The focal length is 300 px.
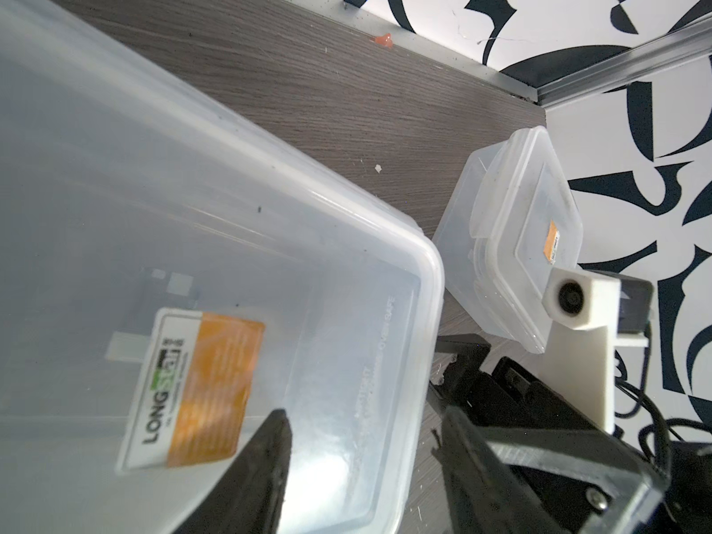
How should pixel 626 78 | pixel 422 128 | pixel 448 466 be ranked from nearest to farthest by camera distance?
pixel 448 466
pixel 422 128
pixel 626 78

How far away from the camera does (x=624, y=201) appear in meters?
0.48

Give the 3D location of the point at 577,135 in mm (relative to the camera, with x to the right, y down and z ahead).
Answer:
(390, -217, 512)

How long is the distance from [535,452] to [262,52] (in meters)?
0.27

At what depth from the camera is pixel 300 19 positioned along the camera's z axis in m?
0.23

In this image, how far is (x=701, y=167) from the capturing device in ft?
1.33

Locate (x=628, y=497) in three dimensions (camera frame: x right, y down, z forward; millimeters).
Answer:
(108, 86, 119)

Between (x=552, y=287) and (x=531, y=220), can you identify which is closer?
(x=552, y=287)

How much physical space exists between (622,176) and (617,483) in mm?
531

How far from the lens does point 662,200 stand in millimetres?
442

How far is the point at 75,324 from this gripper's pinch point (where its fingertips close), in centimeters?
15.5

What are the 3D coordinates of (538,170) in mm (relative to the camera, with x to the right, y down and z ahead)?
(184, -91, 296)

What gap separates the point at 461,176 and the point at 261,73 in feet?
0.77

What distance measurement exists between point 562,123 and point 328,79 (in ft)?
1.62

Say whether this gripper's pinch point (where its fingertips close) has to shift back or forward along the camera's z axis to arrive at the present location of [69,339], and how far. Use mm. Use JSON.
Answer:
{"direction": "forward", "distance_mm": 55}

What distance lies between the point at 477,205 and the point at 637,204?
0.38m

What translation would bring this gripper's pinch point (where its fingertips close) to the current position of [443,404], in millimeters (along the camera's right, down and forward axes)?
(63, 47, 124)

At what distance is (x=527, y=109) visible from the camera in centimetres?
46.3

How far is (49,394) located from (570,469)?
23.8 cm

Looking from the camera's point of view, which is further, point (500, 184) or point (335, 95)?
point (500, 184)

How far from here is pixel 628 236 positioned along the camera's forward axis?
1.569ft

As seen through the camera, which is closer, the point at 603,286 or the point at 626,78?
the point at 603,286

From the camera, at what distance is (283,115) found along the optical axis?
0.718 feet

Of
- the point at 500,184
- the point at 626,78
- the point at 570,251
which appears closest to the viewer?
the point at 500,184

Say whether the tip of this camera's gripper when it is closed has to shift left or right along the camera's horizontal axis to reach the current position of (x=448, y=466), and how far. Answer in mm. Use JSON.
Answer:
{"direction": "right", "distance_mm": 26}

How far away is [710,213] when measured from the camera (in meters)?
0.41

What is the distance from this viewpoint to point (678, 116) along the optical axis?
41.6 cm
